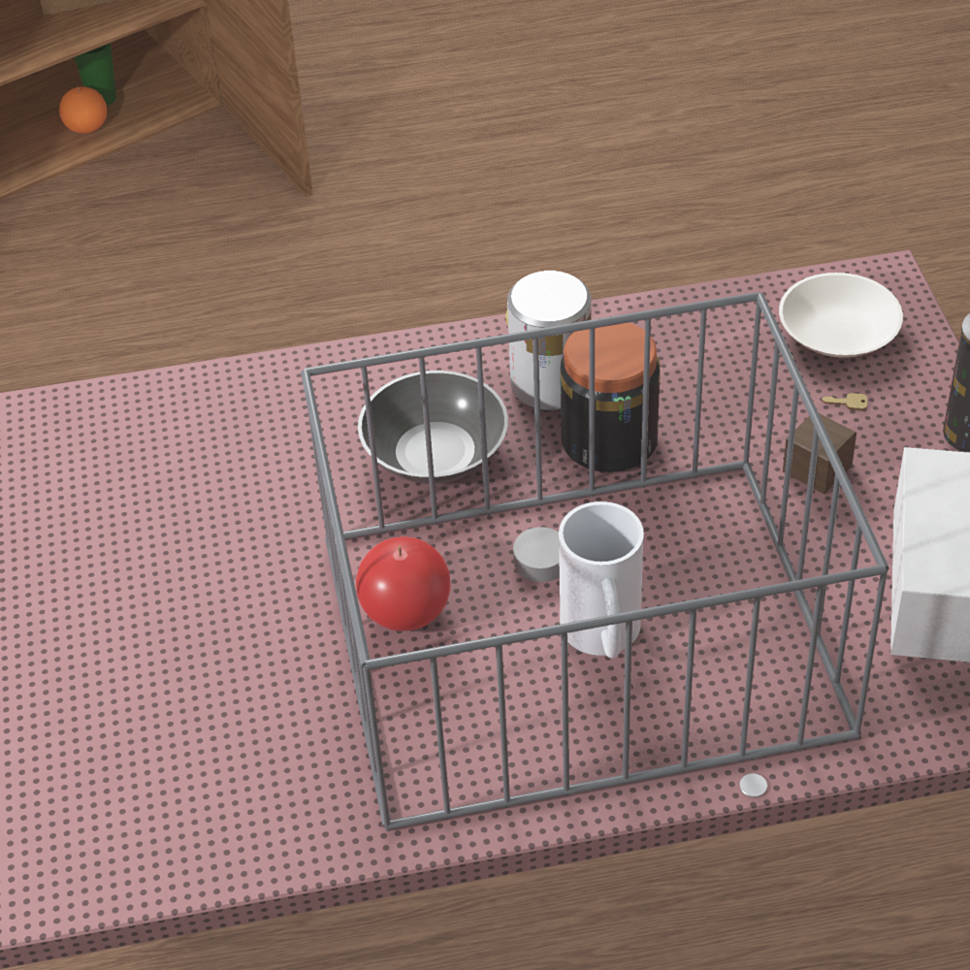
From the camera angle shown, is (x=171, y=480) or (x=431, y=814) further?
(x=171, y=480)

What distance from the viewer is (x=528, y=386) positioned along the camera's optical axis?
1783 millimetres

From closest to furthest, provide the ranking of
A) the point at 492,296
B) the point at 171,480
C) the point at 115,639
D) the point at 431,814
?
the point at 431,814, the point at 115,639, the point at 171,480, the point at 492,296

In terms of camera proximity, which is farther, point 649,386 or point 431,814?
point 649,386

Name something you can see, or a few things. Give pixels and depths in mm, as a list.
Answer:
- bowl (840,314): 1869 mm
- cap (537,554): 1660 mm

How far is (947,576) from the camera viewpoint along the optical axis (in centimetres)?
154.6

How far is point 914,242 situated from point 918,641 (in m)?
1.595

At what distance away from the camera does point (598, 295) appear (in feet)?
9.860

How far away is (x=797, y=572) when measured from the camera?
5.319 feet

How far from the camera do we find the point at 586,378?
1.669 meters

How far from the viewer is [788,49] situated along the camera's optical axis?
3.421m

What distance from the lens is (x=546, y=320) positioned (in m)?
1.722

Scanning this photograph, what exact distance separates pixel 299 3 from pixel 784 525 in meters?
2.207

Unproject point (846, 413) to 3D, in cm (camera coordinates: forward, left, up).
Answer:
(178.5, -32.6, 6.4)

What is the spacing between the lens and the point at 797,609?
1.632 metres

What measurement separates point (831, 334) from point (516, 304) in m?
0.318

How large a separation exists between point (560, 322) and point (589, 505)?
8.72 inches

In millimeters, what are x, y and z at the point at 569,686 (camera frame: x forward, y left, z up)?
(1587, -68, -161)
